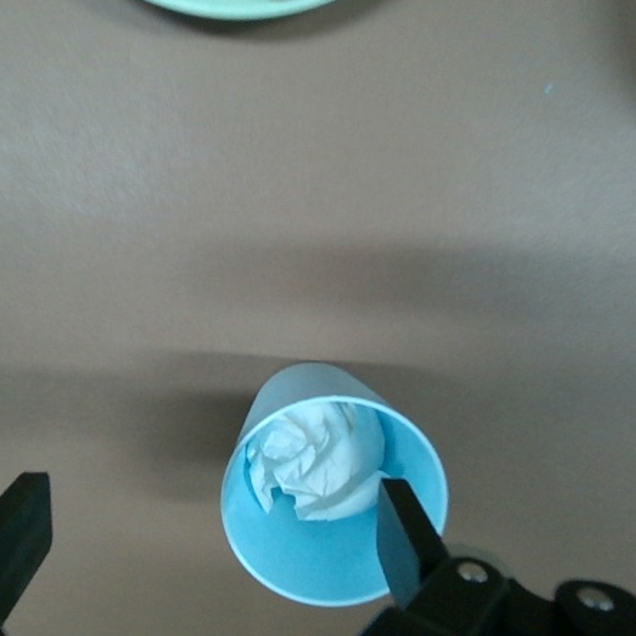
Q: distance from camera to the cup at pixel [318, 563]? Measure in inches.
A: 8.1 in
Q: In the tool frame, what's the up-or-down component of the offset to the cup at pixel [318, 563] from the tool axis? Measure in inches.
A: 1.6 in down
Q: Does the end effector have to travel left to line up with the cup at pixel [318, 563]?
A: no
